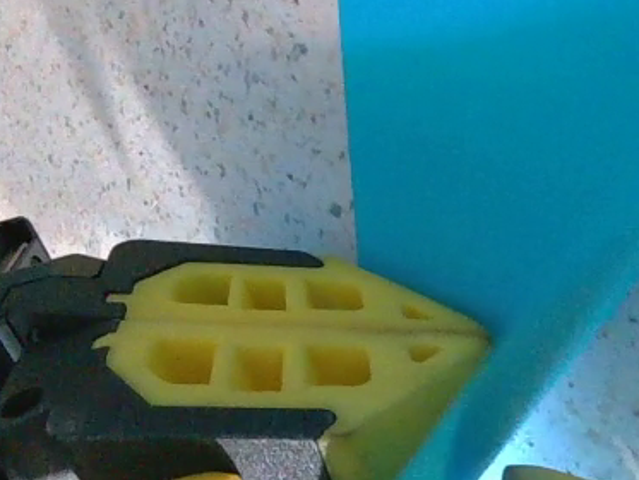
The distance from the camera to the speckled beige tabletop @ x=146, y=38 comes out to 205 mm.
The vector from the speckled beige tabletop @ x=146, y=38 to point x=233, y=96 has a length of 49 mm.
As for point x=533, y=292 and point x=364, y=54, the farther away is point x=364, y=54.
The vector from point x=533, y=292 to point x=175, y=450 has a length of 63 mm.
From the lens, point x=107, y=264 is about 124 mm away.
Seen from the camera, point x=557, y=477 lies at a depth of 83 mm.
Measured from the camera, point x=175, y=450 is 88 mm away.
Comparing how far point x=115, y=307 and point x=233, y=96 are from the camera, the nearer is point x=115, y=307.
